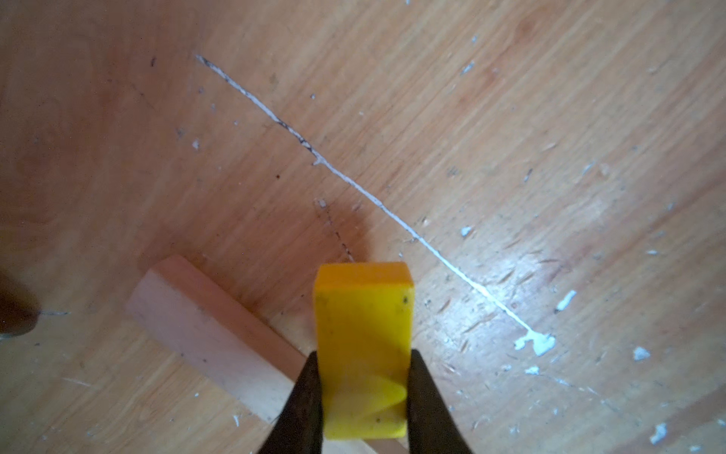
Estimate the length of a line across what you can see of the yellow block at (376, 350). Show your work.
Physical size ≈ 2.8 cm
Edge pixels: (317, 352), (410, 350)
Apparent size = sqrt((410 - 317)^2 + (352 - 350)^2) = 93 px
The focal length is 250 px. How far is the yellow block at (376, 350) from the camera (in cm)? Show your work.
Distance = focal length * physical size / apparent size = 250 * 2.8 / 93 = 7.5 cm
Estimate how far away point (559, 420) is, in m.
0.120
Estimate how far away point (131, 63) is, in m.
0.093
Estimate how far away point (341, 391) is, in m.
0.081
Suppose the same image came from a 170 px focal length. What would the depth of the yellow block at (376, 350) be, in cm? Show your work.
Distance = focal length * physical size / apparent size = 170 * 2.8 / 93 = 5.1 cm
